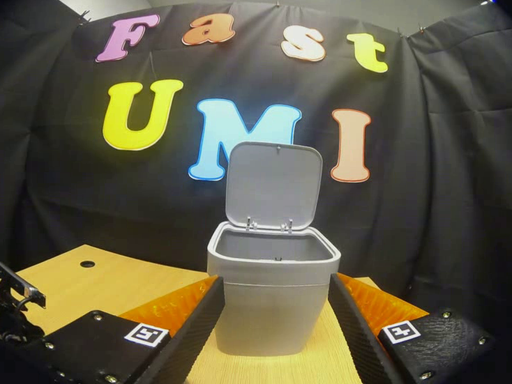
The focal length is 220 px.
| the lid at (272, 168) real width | 19 centimeters |
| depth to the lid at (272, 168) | 44 centimeters |
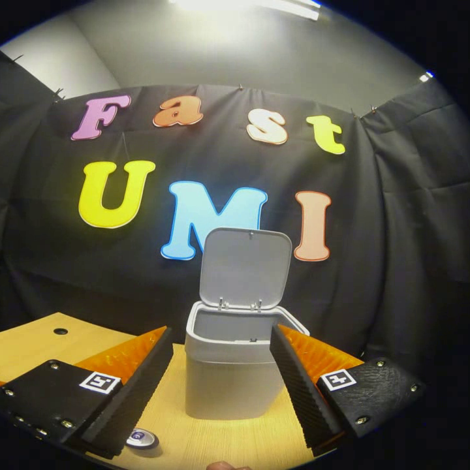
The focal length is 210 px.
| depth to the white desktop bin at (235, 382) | 26 centimeters |
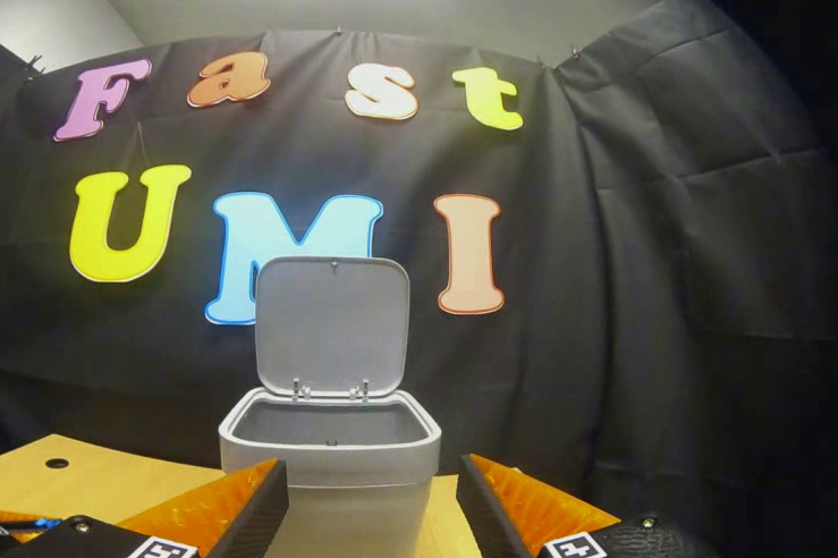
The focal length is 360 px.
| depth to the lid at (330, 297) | 44 centimeters |
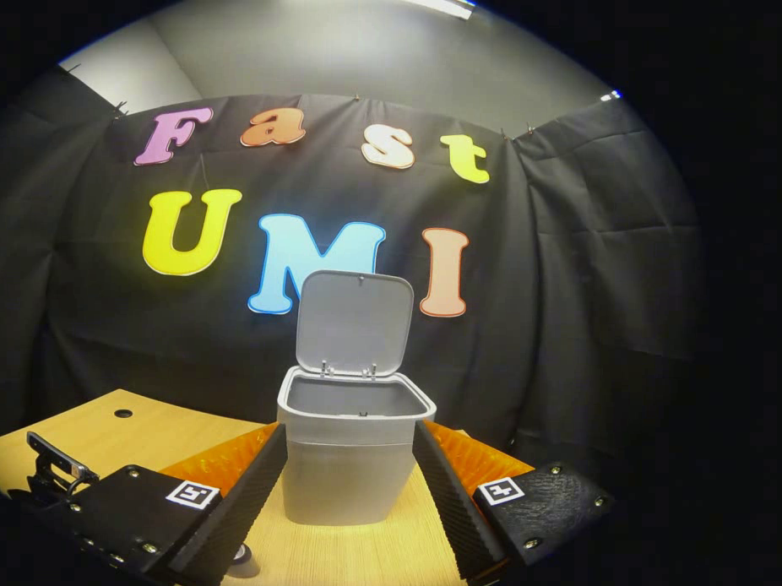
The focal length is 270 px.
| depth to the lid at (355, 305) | 44 centimeters |
